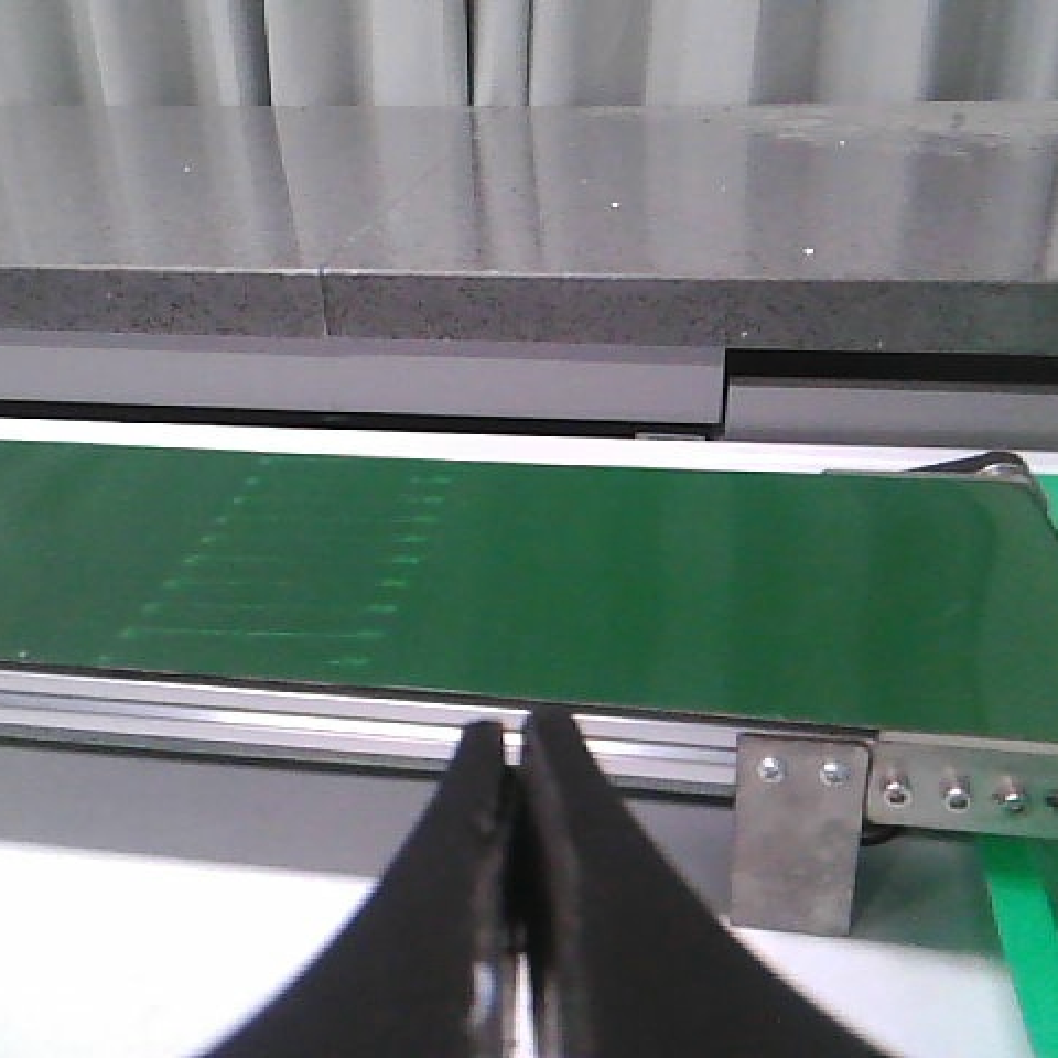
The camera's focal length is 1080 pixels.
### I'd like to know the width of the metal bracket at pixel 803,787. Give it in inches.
~1.3 inches

